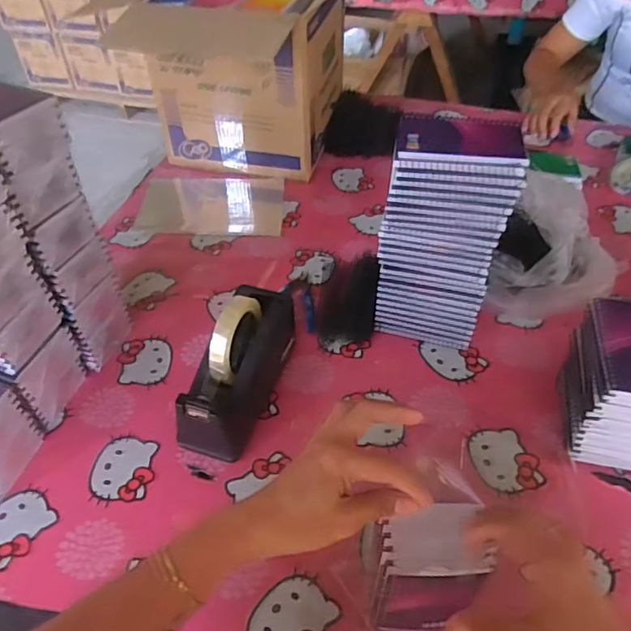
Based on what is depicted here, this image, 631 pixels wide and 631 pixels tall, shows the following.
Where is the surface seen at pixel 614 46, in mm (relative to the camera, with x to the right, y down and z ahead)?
(678, -610, 1255)

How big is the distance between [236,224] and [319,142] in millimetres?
238

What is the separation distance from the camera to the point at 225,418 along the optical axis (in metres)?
0.608

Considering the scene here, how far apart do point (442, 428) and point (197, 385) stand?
0.300m

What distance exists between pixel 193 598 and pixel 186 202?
0.908 meters

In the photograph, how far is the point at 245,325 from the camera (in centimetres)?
65.1

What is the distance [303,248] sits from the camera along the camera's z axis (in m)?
0.929

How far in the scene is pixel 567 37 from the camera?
1.281 meters

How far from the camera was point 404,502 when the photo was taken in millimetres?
406

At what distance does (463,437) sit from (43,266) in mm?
525

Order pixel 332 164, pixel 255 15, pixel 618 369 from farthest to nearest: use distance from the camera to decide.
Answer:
pixel 332 164 > pixel 255 15 > pixel 618 369

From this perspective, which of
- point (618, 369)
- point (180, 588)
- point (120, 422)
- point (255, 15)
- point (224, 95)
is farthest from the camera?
point (224, 95)

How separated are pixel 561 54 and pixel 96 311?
1.198 metres

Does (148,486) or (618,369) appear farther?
(148,486)

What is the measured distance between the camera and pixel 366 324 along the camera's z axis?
0.783 metres

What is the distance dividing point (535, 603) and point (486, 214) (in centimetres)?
38.0

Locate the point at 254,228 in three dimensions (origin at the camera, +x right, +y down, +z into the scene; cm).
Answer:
(-12.2, -17.3, 110.2)

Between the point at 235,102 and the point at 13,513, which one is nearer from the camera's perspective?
the point at 13,513

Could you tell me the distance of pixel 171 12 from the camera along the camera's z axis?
0.862 metres

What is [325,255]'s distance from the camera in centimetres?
90.3

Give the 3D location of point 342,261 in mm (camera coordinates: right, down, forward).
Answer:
(44, -86, 883)

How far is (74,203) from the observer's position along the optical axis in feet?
2.078

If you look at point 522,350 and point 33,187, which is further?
point 522,350
